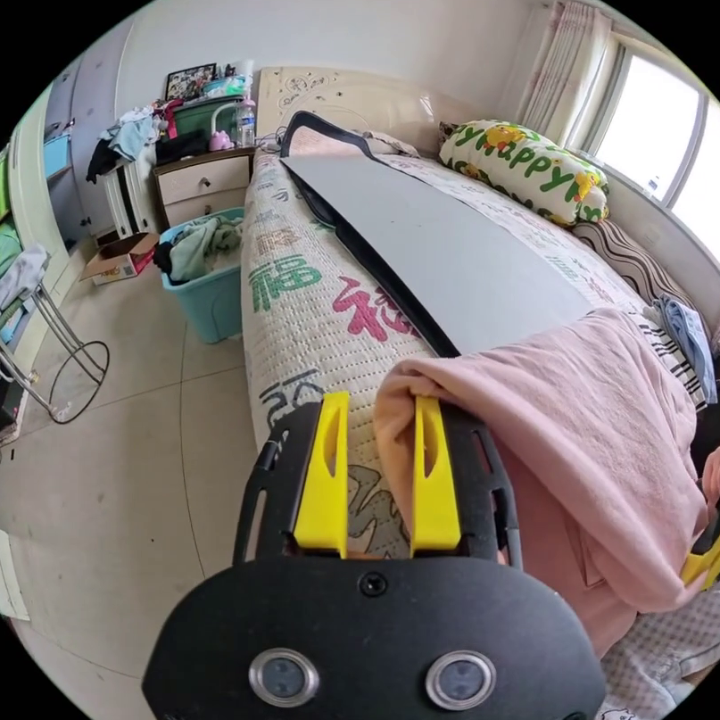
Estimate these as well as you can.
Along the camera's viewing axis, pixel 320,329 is 248mm out.
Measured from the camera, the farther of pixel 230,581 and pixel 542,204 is pixel 542,204.
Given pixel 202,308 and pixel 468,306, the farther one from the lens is pixel 202,308.
